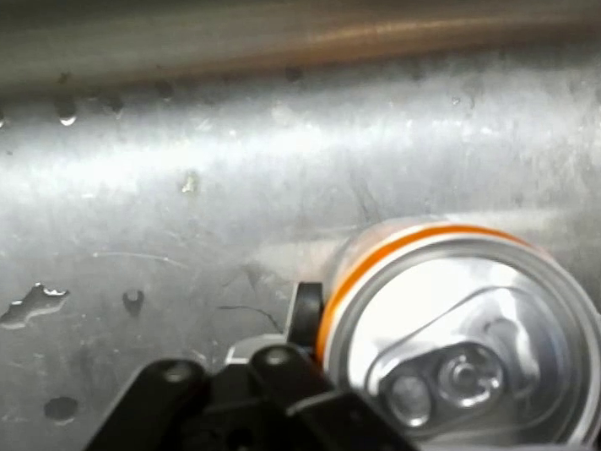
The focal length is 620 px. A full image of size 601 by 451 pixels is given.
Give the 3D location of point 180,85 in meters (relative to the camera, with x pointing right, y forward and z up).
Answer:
(-0.042, 0.220, 0.049)

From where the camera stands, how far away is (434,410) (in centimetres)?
12.6

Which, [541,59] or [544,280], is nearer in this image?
[544,280]

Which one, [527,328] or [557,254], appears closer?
[527,328]

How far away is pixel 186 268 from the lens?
222 millimetres

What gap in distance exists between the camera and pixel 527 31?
21.4cm

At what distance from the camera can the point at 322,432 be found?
0.092 meters

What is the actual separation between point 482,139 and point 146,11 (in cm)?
12.2

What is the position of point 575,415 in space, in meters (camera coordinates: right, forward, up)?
(0.056, 0.123, -0.038)

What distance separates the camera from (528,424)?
0.411 ft

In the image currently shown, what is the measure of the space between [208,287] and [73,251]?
0.164 feet

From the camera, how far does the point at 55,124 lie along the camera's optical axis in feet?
0.731

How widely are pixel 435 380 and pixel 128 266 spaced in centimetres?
13.3

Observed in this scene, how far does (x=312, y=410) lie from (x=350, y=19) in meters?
0.153

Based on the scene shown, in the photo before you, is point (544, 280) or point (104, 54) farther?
point (104, 54)

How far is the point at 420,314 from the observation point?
0.128 m

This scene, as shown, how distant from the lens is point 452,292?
0.420ft

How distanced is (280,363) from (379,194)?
11.1 cm

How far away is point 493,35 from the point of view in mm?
215

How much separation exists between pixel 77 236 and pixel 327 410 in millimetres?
154

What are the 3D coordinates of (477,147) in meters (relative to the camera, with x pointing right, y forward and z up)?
(0.062, 0.217, 0.027)
